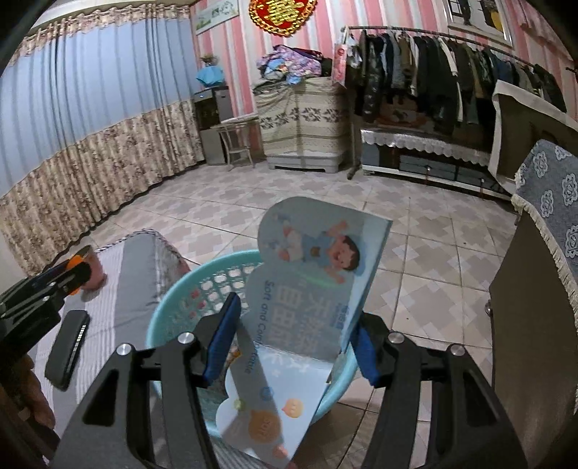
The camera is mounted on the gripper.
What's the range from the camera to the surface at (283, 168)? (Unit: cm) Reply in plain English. The camera's distance to the surface at (283, 168) comes out to 216.2 cm.
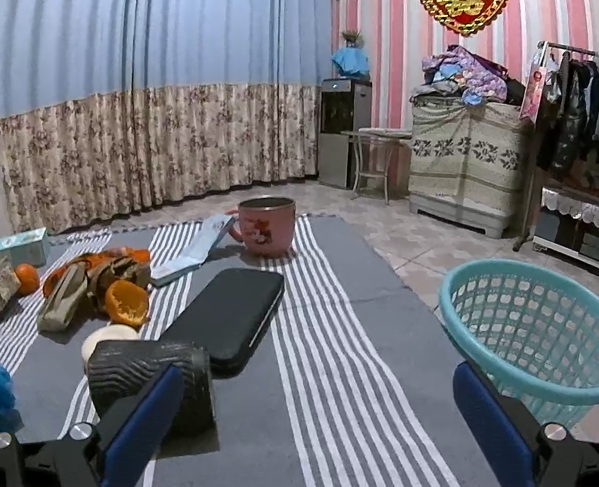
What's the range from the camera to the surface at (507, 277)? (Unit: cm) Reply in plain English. The camera's distance to the surface at (507, 277) comes out to 37.2 cm.
